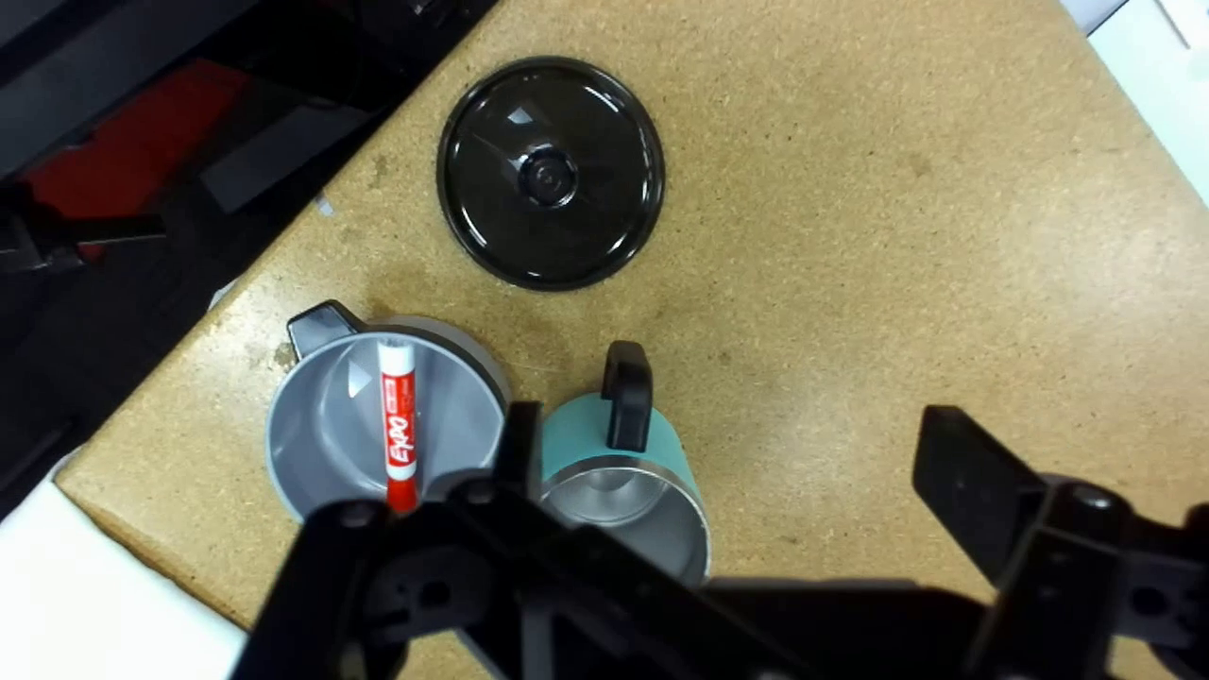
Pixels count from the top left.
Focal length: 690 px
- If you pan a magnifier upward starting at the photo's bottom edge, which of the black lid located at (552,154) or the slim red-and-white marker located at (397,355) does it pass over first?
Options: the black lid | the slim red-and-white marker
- the slim red-and-white marker
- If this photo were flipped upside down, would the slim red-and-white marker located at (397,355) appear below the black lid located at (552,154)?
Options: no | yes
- no
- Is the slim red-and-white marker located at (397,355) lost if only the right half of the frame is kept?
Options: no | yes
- yes
